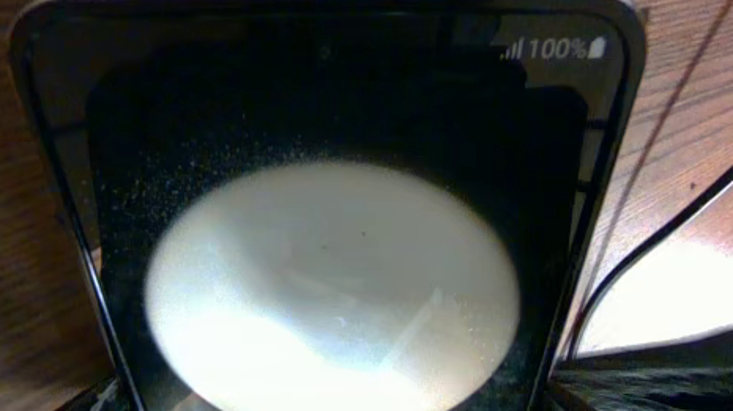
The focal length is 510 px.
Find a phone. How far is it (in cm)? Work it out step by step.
Location: (330, 150)
Opposite edges: (78, 248), (587, 243)
Span in pixels = sqrt((587 - 78)**2 + (248 - 243)**2) = 509 px
Actual span ~ 7.4 cm
Depth = focal length * actual span / span in pixels = 510 * 7.4 / 509 = 7.4 cm
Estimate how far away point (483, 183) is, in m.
0.070
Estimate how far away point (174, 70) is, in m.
0.062
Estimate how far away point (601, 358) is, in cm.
14.0
